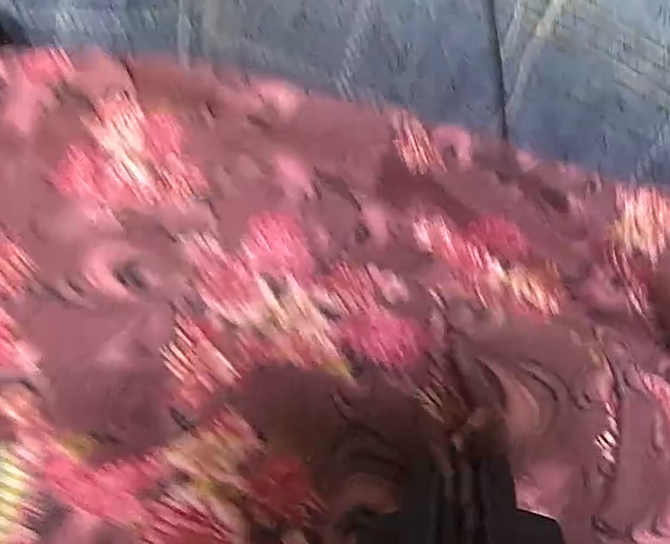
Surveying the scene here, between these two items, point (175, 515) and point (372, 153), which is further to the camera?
point (372, 153)

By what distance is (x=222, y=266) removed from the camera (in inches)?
6.61

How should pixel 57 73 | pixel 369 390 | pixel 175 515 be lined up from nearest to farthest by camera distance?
1. pixel 175 515
2. pixel 369 390
3. pixel 57 73

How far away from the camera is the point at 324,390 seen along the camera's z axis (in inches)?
5.81

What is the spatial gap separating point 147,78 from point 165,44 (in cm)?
3.7

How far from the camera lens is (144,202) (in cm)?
18.0

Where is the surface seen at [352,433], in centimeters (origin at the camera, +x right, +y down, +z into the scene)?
(0.4, 4.2, 14.1)

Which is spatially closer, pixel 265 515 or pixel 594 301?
pixel 265 515

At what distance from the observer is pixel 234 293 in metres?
0.162

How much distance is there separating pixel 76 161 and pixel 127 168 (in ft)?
0.070

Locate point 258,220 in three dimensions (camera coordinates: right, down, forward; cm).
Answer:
(-2.6, -1.7, 18.4)

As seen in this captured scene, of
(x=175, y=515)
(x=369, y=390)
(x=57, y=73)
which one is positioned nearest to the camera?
(x=175, y=515)

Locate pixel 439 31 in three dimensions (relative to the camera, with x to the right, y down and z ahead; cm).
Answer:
(3.7, -9.6, 20.2)

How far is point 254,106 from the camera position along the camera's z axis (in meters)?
0.199

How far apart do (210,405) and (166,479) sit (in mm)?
23

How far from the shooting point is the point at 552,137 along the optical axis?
0.694 ft

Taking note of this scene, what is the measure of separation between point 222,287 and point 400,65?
11.6 cm

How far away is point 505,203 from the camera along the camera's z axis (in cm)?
20.4

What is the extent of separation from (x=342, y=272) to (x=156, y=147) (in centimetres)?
8.6

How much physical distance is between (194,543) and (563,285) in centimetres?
16.4

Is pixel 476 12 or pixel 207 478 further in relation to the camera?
pixel 476 12

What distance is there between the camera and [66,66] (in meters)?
0.195

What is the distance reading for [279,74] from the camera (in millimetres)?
225
